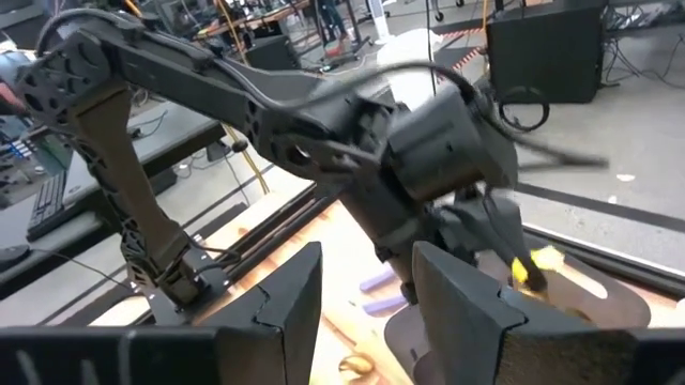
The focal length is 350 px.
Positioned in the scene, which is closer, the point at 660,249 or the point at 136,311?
the point at 136,311

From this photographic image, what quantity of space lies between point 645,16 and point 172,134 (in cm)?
293.5

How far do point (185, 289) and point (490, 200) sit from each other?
18.88 inches

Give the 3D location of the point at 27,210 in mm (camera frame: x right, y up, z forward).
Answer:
(-941, -50, 1039)

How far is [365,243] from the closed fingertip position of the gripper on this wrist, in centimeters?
46.7

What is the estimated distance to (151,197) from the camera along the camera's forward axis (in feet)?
1.48

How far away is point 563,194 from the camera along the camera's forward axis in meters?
1.61

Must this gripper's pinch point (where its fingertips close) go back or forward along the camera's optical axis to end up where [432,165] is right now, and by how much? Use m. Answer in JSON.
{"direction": "forward", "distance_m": 0.116}

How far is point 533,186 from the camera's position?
1.72 meters

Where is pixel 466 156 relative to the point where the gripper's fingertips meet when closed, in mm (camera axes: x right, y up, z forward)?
(67, 41, 103)

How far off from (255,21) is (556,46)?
3.79m

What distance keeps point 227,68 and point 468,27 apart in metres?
4.22

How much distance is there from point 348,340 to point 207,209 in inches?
95.10

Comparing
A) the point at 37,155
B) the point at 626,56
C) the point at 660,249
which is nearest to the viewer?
the point at 660,249

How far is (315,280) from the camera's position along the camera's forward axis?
0.08 meters

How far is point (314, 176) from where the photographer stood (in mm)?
251

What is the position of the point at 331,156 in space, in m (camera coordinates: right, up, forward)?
(-0.005, 0.025, 0.233)

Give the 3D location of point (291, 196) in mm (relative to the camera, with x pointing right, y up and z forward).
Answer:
(-103, -5, 751)

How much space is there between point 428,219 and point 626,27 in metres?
2.91

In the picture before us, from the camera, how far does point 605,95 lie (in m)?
2.12

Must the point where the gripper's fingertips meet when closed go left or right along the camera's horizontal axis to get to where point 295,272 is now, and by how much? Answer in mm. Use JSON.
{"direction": "left", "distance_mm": 21}

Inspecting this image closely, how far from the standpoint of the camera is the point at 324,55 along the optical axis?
4.65 metres

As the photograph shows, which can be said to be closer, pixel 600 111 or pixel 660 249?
pixel 660 249

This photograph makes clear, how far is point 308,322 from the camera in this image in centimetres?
7.9

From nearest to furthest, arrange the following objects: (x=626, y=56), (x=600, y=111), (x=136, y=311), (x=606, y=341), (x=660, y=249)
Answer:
(x=606, y=341)
(x=136, y=311)
(x=660, y=249)
(x=600, y=111)
(x=626, y=56)

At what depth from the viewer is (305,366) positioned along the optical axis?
0.08 metres
